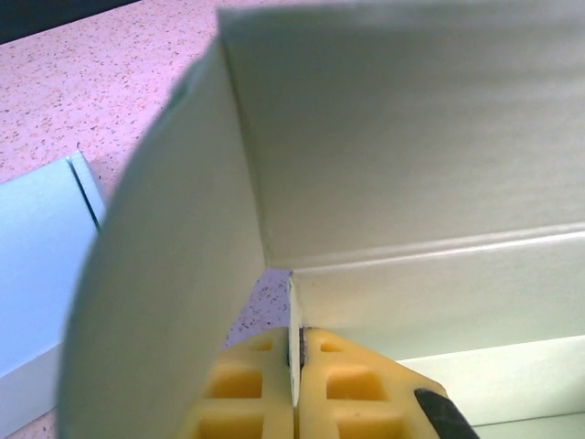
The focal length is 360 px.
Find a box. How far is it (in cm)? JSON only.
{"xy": [51, 210], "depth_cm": 17.4}
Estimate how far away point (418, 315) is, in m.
0.102
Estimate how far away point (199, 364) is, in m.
0.061
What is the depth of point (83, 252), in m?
0.161
